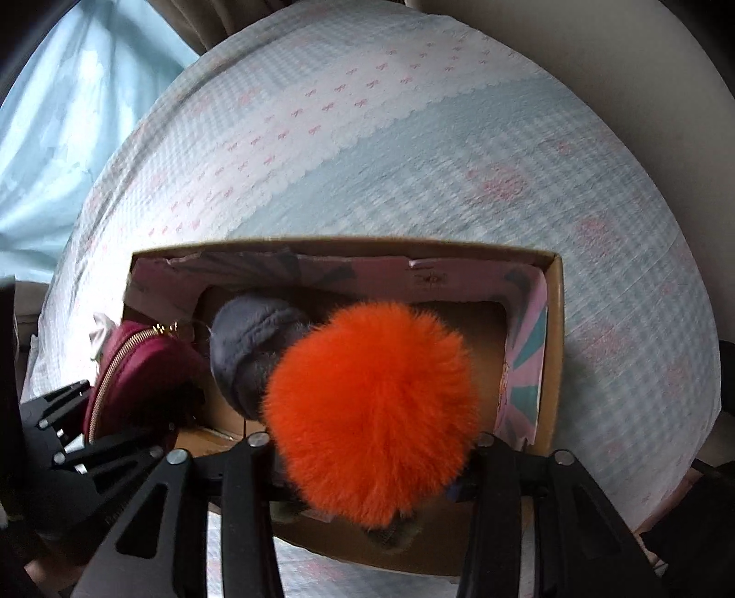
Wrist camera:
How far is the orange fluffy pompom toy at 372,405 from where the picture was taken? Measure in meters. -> 0.067 m
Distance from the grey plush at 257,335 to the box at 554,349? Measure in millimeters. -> 154 mm
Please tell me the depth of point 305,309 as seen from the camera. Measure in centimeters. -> 19.5 cm
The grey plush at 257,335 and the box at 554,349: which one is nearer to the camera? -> The box
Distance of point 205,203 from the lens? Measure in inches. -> 11.1 in
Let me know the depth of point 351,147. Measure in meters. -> 0.237 m
